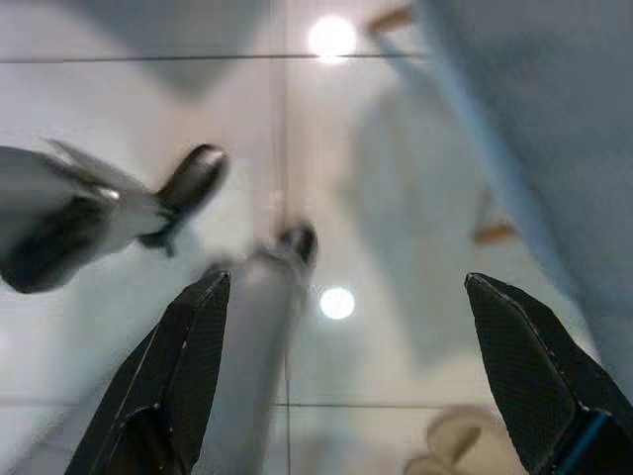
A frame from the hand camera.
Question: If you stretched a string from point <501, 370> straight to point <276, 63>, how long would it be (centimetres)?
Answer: around 57.6 centimetres

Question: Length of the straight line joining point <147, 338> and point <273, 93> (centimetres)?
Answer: around 56.5 centimetres

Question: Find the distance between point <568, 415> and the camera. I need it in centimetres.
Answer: around 7.0 centimetres

